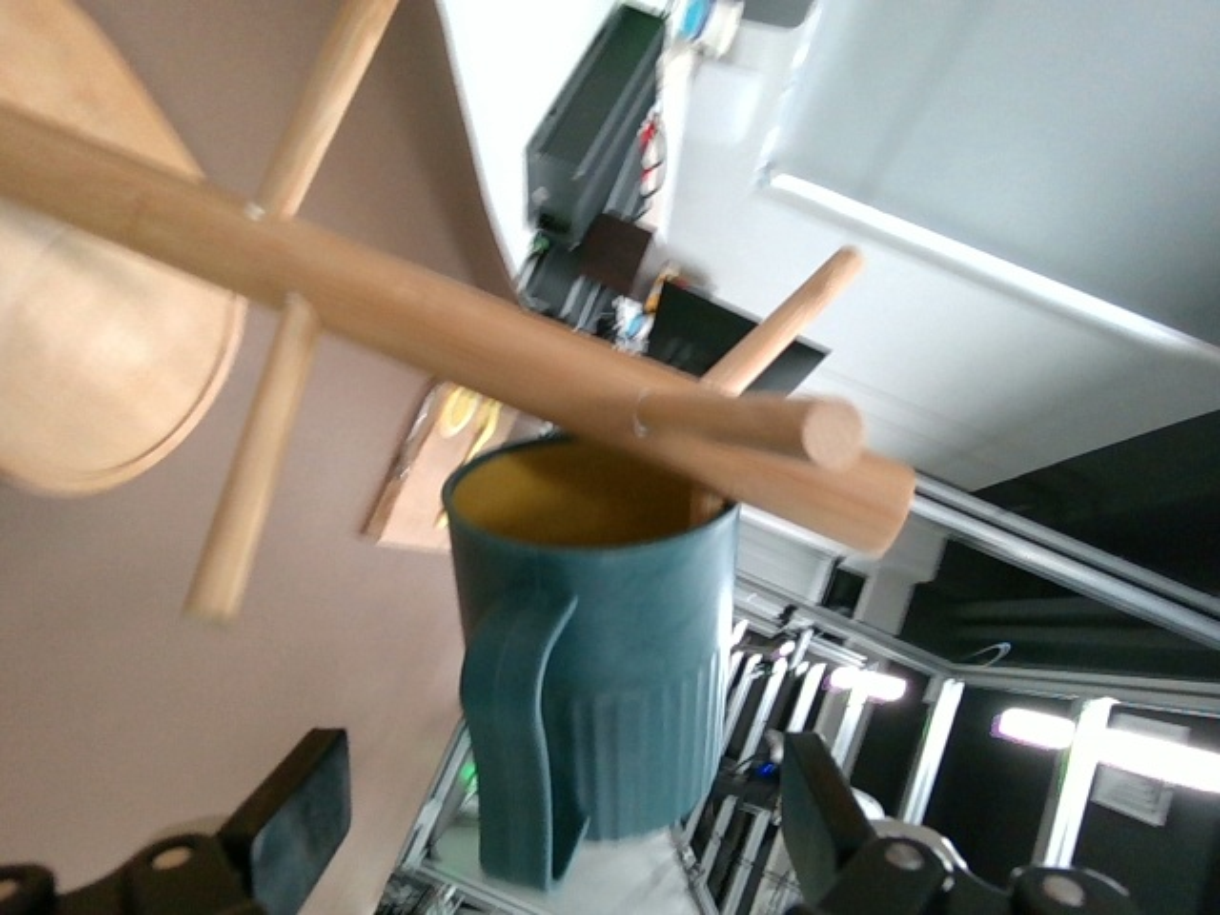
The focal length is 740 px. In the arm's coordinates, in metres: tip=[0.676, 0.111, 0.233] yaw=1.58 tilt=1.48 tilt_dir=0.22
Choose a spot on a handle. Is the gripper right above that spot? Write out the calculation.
Handle: at (527, 849)
Where the gripper would land: (521, 724)
Error right in the image ≈ -0.027 m
Error up in the image ≈ -0.009 m
Image right, in the arm's axes = (cos(yaw), sin(yaw)) = (cos(1.58), sin(1.58)) = (-0.009, 1.000)
Image up, in the arm's axes = (-sin(yaw), cos(yaw)) = (-1.000, -0.009)
Move = error right × image right + error up × image up = -0.027 × (-0.009, 1.000) + (-0.009) × (-1.000, -0.009) = (0.009, -0.027) m
Goal = tip + move = (0.676, 0.111) + (0.009, -0.027) = (0.685, 0.084) m
Length of the move = √(0.009² + (-0.027)²) = 0.028 m
Lined up (within 0.02 m)? 0.028 ≥ 0.02, so no
